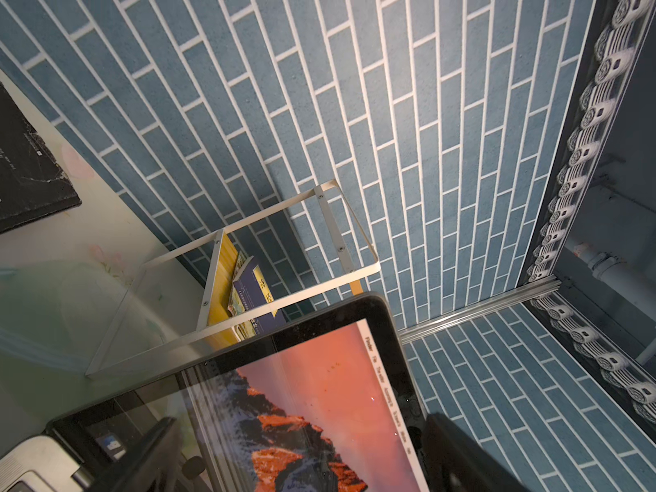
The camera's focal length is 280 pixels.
### Estimate the camera's range to the spot at 162,382.
160 mm

### farther from camera: the spot at 21,294 than the spot at 604,71? Reply YES or NO.
NO

### how far apart the spot at 53,140 and the spot at 21,294
242 mm

### Which sits closer to the camera, the spot at 275,149 or the spot at 443,422, in this frame?
The spot at 443,422

### Which would the camera see as farther away: the spot at 53,140 or the spot at 528,84?
The spot at 528,84

